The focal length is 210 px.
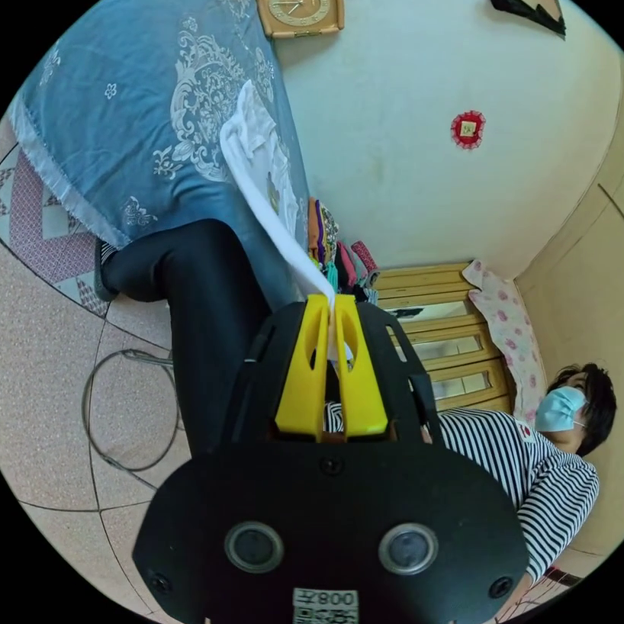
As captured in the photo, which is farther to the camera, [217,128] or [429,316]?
[429,316]

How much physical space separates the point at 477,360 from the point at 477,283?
892 millimetres

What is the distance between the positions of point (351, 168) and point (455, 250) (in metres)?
1.598

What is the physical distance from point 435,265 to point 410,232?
69.3cm

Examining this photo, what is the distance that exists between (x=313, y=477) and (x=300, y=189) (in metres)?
1.403

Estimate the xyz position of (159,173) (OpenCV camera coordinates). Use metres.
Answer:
(-0.268, -0.230, 0.267)

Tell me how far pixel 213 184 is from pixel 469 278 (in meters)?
2.631

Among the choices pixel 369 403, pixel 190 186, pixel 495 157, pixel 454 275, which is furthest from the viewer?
pixel 454 275

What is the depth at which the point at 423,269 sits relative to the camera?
7.435ft

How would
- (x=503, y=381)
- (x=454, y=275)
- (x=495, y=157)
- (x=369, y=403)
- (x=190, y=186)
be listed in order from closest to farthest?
1. (x=369, y=403)
2. (x=190, y=186)
3. (x=495, y=157)
4. (x=503, y=381)
5. (x=454, y=275)

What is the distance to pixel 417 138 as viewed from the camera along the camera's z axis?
3.366 feet

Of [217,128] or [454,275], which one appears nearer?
[217,128]

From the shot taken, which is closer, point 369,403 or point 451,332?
point 369,403

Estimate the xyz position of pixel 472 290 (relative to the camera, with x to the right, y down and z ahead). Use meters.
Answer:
(1.808, -0.232, 1.980)

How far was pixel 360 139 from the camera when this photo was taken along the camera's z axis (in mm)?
1097

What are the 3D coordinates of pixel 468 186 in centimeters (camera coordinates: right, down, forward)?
(128.5, -104.5, 128.6)

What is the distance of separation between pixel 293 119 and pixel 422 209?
129.5 centimetres

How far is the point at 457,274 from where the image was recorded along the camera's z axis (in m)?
2.130

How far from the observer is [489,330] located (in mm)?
1709

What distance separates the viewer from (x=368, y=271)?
1.771 m

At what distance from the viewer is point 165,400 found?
2.636 ft

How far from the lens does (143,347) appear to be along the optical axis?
0.740 m

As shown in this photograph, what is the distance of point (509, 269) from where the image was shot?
228.3cm
